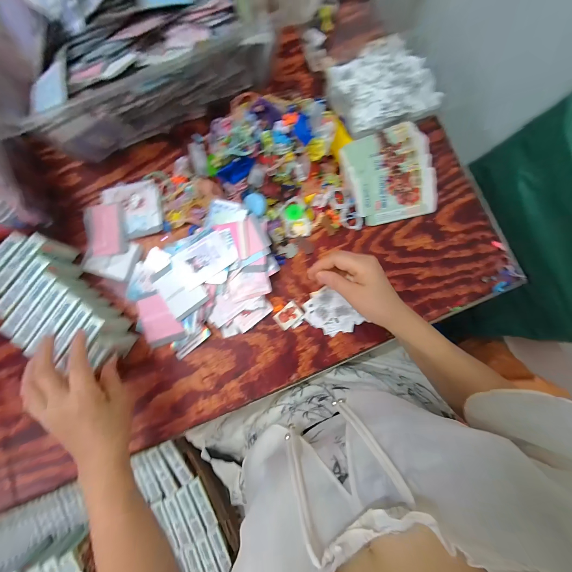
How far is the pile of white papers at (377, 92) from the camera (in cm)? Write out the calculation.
Endpoints: (331, 107), (425, 59)
True size ≈ 18.9 cm
Apparent size = √((425 − 331)² + (107 − 59)²) = 106 px
Focal length ≈ 250 px
Depth = focal length × true size ÷ apparent size = 250 × 18.9 ÷ 106 = 44.6 cm
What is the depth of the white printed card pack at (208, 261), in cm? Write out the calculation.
Endpoints: (184, 272), (229, 232)
True size ≈ 9.6 cm
Apparent size = √((229 − 184)² + (272 − 232)²) = 60 px
Depth = focal length × true size ÷ apparent size = 250 × 9.6 ÷ 60 = 40.0 cm
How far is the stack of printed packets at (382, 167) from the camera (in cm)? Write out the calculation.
Endpoints: (379, 131), (400, 220)
True size ≈ 15.6 cm
Apparent size = √((400 − 379)² + (220 − 131)²) = 91 px
Depth = focal length × true size ÷ apparent size = 250 × 15.6 ÷ 91 = 42.9 cm
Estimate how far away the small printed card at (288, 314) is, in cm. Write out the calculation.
Endpoints: (279, 326), (300, 308)
True size ≈ 4.6 cm
Apparent size = √((300 − 279)² + (326 − 308)²) = 28 px
Depth = focal length × true size ÷ apparent size = 250 × 4.6 ÷ 28 = 41.1 cm
